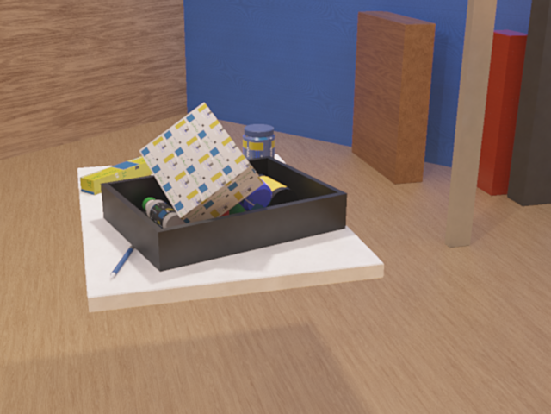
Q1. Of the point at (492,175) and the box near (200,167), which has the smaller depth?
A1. box near (200,167)

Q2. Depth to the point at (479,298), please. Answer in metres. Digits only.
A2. 2.61

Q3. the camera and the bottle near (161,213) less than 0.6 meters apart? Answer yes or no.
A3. No.

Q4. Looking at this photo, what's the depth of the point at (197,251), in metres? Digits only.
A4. 1.30

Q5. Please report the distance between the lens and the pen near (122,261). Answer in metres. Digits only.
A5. 1.29

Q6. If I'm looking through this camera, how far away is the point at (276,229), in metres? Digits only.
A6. 1.38

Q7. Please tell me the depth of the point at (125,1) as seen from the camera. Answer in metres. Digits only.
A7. 4.59

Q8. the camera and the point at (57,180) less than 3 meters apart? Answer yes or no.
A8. No.

